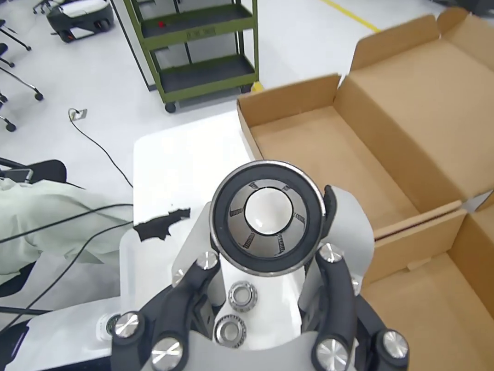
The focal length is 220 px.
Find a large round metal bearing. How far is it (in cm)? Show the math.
Pixel: (267, 208)
Opposite edges: (258, 275), (274, 161)
Span in the image = √((274 − 258)² + (275 − 161)²) = 115 px
Physical span ≈ 5.0 cm
Distance = focal length × physical span / span in the image = 220 × 5.0 / 115 = 9.6 cm
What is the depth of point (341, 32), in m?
1.818
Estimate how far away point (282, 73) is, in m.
1.522
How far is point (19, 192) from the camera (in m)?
0.420
